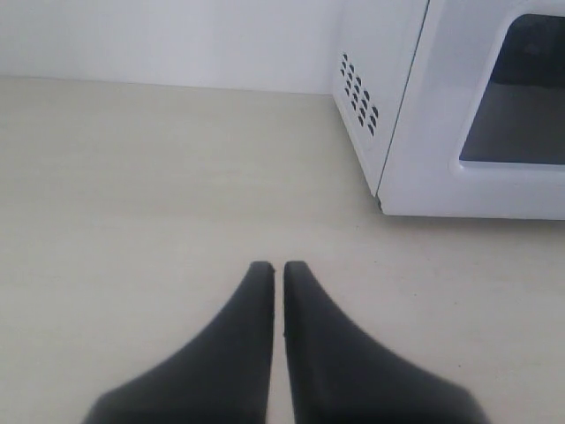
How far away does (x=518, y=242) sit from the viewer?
1.390 feet

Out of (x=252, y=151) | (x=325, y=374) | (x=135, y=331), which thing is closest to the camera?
(x=325, y=374)

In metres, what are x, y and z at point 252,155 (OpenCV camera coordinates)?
(-0.034, -0.043, 0.507)

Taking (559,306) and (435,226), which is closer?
(559,306)

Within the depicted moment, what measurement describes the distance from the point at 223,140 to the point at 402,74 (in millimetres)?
235

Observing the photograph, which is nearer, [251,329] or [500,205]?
[251,329]

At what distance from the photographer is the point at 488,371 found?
1.003 ft

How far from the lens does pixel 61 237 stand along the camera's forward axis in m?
0.37

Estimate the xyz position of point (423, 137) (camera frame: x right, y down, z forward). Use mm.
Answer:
(114, -44, 351)

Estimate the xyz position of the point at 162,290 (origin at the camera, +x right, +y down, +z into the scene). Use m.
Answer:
(-0.091, 0.075, 0.335)

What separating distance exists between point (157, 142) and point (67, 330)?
259 mm

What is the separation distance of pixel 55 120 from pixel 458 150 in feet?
1.48

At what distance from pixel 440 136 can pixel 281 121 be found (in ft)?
0.90

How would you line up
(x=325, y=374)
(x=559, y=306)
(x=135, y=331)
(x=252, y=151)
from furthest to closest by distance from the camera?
(x=252, y=151)
(x=559, y=306)
(x=135, y=331)
(x=325, y=374)

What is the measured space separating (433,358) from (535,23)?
24.3 centimetres

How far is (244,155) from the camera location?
1.665 ft

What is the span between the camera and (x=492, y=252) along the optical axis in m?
0.41

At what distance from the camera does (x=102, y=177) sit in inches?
17.47

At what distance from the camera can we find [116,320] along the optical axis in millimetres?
309

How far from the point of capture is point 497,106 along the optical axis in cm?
34.0

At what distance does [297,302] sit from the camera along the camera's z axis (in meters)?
0.09

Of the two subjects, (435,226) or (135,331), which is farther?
(435,226)

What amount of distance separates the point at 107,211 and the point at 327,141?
0.28 m
